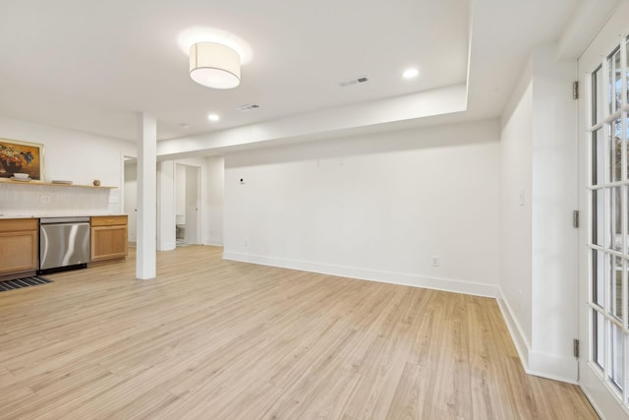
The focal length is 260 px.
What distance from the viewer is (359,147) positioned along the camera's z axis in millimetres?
4113

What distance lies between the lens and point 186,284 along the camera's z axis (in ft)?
12.1

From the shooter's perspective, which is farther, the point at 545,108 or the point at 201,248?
the point at 201,248

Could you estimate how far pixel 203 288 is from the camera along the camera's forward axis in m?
3.52

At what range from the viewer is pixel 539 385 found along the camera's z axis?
1654 mm

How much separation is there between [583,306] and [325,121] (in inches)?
127

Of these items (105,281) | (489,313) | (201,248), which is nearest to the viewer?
(489,313)

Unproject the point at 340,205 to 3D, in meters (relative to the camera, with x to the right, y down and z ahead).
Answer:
(0.42, -0.08, 4.29)

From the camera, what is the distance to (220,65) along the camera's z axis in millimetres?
2199

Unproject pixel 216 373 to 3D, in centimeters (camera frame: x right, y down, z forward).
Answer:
(-65, 109, 175)

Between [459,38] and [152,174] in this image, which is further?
[152,174]

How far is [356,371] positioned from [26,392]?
6.55ft

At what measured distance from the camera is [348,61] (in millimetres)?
2545

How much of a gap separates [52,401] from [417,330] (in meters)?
2.57

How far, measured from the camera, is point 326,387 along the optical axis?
163cm

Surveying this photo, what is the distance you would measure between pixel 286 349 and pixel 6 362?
6.42 feet

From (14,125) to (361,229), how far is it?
5.87 metres

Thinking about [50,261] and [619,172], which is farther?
[50,261]

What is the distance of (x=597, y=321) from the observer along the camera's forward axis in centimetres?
152

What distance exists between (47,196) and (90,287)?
2373mm

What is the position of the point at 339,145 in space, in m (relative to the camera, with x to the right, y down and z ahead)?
(0.41, -1.06, 4.28)

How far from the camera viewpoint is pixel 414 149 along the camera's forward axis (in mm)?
3730

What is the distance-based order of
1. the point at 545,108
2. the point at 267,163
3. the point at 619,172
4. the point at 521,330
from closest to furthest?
the point at 619,172, the point at 545,108, the point at 521,330, the point at 267,163
